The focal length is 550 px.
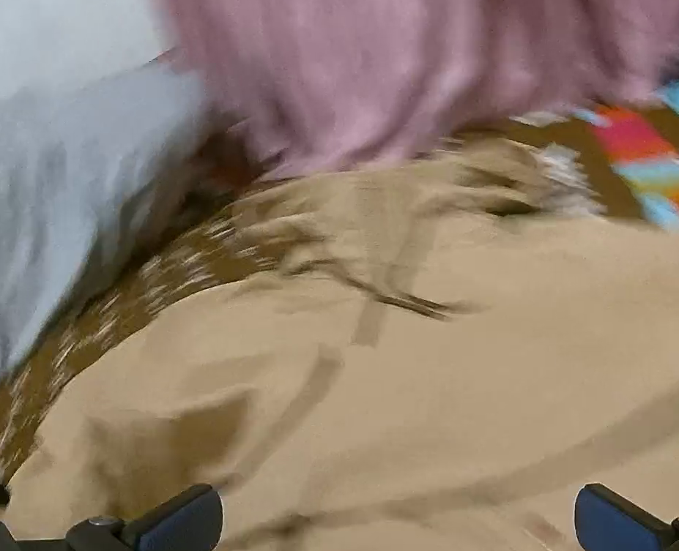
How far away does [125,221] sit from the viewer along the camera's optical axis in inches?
31.51

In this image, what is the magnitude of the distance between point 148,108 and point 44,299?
1.325 feet

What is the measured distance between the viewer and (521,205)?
499 millimetres

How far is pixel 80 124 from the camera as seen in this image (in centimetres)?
84.3

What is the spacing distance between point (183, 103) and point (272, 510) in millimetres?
876

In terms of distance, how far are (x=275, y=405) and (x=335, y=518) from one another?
122 mm

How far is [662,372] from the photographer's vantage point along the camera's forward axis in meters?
0.244

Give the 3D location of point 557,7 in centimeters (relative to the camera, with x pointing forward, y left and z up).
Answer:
(96.5, -42.3, 56.9)

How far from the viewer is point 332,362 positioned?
0.372m

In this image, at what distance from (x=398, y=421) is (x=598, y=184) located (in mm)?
421

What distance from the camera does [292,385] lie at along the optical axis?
361 millimetres

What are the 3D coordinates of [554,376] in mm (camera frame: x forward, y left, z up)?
(280, -118, -54)

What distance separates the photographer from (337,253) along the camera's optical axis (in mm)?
504

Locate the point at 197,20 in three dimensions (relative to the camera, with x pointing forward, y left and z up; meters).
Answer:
(1.173, 0.345, 0.612)

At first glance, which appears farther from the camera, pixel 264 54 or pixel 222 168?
pixel 222 168

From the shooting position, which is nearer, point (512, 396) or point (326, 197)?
point (512, 396)

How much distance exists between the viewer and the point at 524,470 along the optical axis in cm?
22.6

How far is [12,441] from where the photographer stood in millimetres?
469

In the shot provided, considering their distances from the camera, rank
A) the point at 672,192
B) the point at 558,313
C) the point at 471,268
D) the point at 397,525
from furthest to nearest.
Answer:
the point at 672,192 > the point at 471,268 > the point at 558,313 > the point at 397,525

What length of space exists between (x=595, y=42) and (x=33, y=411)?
1.199 m

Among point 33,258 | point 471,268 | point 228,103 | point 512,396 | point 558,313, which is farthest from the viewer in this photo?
point 228,103

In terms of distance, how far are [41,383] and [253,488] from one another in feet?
1.410

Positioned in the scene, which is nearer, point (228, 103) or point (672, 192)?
point (672, 192)
